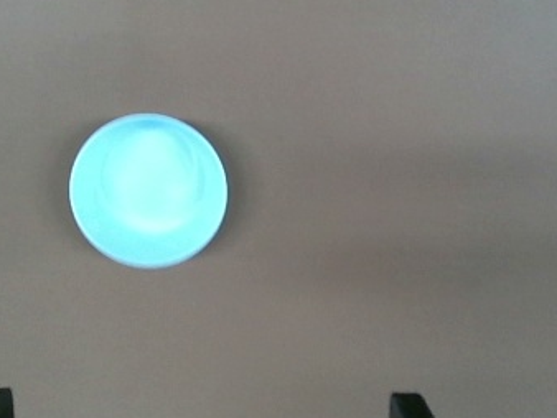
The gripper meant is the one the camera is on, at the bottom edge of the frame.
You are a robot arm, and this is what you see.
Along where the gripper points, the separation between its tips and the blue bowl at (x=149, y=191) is 37 cm.
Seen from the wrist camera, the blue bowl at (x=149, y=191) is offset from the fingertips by 7 cm left.
